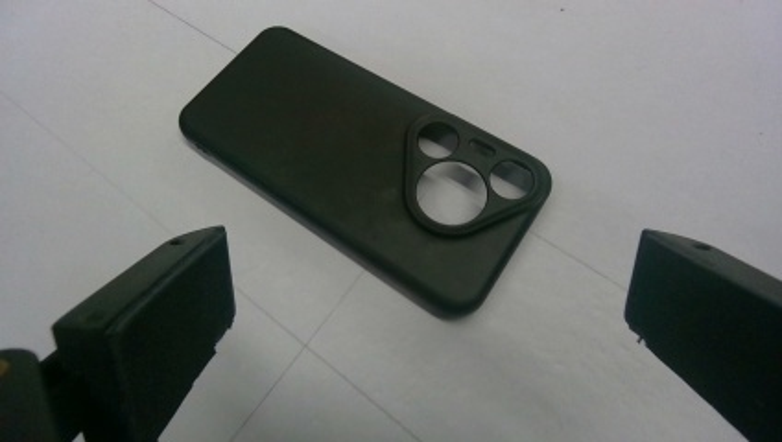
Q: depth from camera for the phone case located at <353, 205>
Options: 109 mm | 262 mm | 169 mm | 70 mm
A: 169 mm
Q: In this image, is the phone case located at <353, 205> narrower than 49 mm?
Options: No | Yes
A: No
